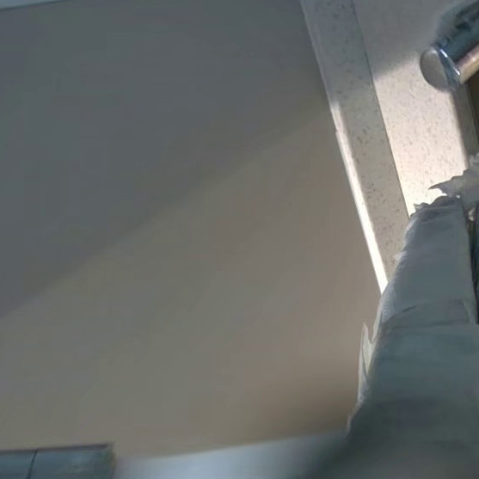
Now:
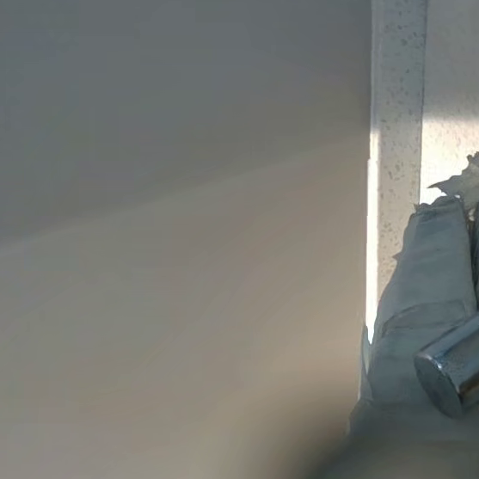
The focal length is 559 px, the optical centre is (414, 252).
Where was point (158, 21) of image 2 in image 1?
[111, 58]
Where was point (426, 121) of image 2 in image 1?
[377, 80]
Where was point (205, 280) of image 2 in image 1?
[221, 283]
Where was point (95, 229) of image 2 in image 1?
[108, 262]
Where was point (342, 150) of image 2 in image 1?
[309, 129]
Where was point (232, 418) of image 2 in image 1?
[282, 403]
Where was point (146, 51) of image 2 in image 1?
[108, 87]
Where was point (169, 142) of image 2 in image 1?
[152, 164]
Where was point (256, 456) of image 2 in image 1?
[314, 433]
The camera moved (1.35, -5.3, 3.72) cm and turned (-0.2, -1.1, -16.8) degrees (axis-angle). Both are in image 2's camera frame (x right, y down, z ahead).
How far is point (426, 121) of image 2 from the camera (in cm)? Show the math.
Match in image 1: (377, 80)
Lens distortion: small
With the camera's turn undone = (377, 80) rotated by (0.2, 1.1, 16.8) degrees = (439, 76)
Disparity in y = 76 - 121 = -45 px
Pixels from centre = 76 - 252 = -176 px
Depth = (focal length * move down - pixels from centre * move ahead) / disparity = (559 * (-5.3) - (-176) * 3.72) / (-45) = (-2962.7 - (-654.72)) / (-45) = -2307.98 / (-45) = 51.3 cm
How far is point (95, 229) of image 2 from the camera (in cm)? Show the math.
Match in image 1: (108, 262)
Lens distortion: small
With the camera's turn undone = (108, 262) rotated by (0.2, 1.1, 16.8) degrees = (132, 174)
Disparity in y = 174 - 229 = -55 px
Pixels from centre = 174 - 252 = -78 px
Depth = (focal length * move down - pixels from centre * move ahead) / disparity = (559 * (-5.3) - (-78) * 3.72) / (-55) = (-2962.7 - (-290.16)) / (-55) = -2672.54 / (-55) = 48.6 cm
